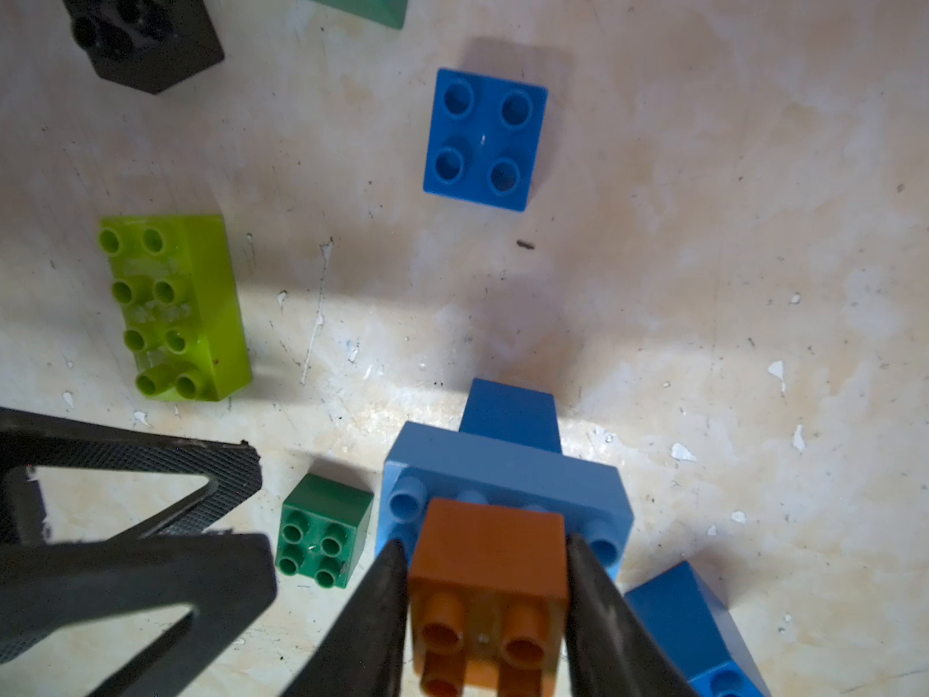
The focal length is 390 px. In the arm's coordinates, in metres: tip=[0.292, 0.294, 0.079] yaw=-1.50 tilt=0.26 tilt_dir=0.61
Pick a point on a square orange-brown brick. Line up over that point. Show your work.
Square orange-brown brick: at (489, 574)
Where the gripper would land: (485, 558)
Gap right in the image ≈ 0.003 m
Gap up in the image ≈ 0.011 m, ignoring height (the point only appears below the landing spot because of the viewpoint)
Image right, in the arm's axes = (cos(yaw), sin(yaw)) = (cos(-1.50), sin(-1.50)) = (0.071, -0.997)
Image up, in the arm's axes = (-sin(yaw), cos(yaw)) = (0.997, 0.071)
Move = gap right × image right + gap up × image up = 0.003 × (0.071, -0.997) + 0.011 × (0.997, 0.071) = (0.011, -0.002) m
New position = tip + move = (0.292, 0.294) + (0.011, -0.002) = (0.303, 0.292) m
Distance to move = √(0.011² + (-0.002)²) = 0.011 m
Already lined up (within 0.02 m)? 0.011 < 0.02, so yes
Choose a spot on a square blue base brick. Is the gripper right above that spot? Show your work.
Square blue base brick: at (485, 122)
Where the gripper would land: (485, 558)
Gap right in the image ≈ -0.007 m
Gap up in the image ≈ 0.101 m
Image right, in the arm's axes = (cos(yaw), sin(yaw)) = (cos(-1.50), sin(-1.50)) = (0.071, -0.997)
Image up, in the arm's axes = (-sin(yaw), cos(yaw)) = (0.997, 0.071)
Move = gap right × image right + gap up × image up = -0.007 × (0.071, -0.997) + 0.101 × (0.997, 0.071) = (0.100, 0.014) m
New position = tip + move = (0.292, 0.294) + (0.100, 0.014) = (0.392, 0.308) m
Distance to move = √(0.100² + 0.014²) = 0.101 m
Lined up (within 0.02 m)? 0.101 ≥ 0.02, so no
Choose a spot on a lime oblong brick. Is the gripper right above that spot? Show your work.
Lime oblong brick: at (168, 255)
Where the gripper would land: (485, 558)
Gap right in the image ≈ -0.114 m
Gap up in the image ≈ 0.064 m
Image right, in the arm's axes = (cos(yaw), sin(yaw)) = (cos(-1.50), sin(-1.50)) = (0.071, -0.997)
Image up, in the arm's axes = (-sin(yaw), cos(yaw)) = (0.997, 0.071)
Move = gap right × image right + gap up × image up = -0.114 × (0.071, -0.997) + 0.064 × (0.997, 0.071) = (0.056, 0.118) m
New position = tip + move = (0.292, 0.294) + (0.056, 0.118) = (0.348, 0.412) m
Distance to move = √(0.056² + 0.118²) = 0.131 m
Lined up (within 0.02 m)? 0.131 ≥ 0.02, so no
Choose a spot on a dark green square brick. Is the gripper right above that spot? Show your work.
Dark green square brick: at (327, 509)
Where the gripper would land: (485, 558)
Gap right in the image ≈ -0.071 m
Gap up in the image ≈ -0.031 m, ignoring height (the point only appears above the landing spot because of the viewpoint)
Image right, in the arm's axes = (cos(yaw), sin(yaw)) = (cos(-1.50), sin(-1.50)) = (0.071, -0.997)
Image up, in the arm's axes = (-sin(yaw), cos(yaw)) = (0.997, 0.071)
Move = gap right × image right + gap up × image up = -0.071 × (0.071, -0.997) + (-0.031) × (0.997, 0.071) = (-0.036, 0.069) m
New position = tip + move = (0.292, 0.294) + (-0.036, 0.069) = (0.256, 0.363) m
Distance to move = √((-0.036)² + 0.069²) = 0.078 m
Lined up (within 0.02 m)? 0.078 ≥ 0.02, so no
